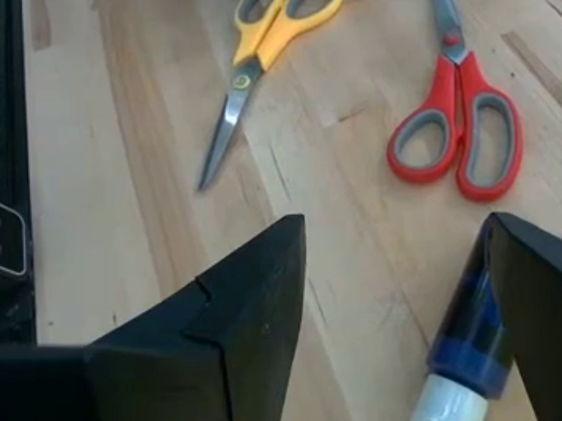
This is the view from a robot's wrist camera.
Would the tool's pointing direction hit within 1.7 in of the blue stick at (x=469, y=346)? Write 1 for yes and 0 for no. 0
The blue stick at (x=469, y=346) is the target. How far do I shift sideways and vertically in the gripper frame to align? right 1.4 in, then down 3.6 in
